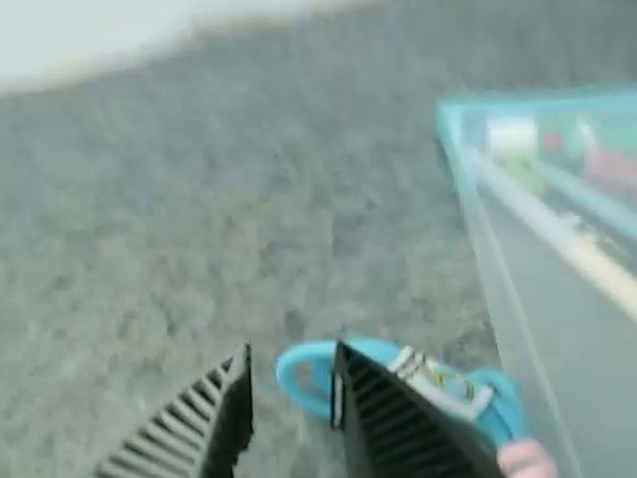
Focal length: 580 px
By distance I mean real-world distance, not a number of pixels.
How far would I have to move to get from point <261, 319> to point <87, 166> in a straight line? Round it.
=> 5 inches
Looking at this photo, what's the depth of point <261, 319>? Round it.
=> 9 inches
Depth check: which is nearer the camera, point <150, 100> or point <146, 374>?
=> Point <146, 374>
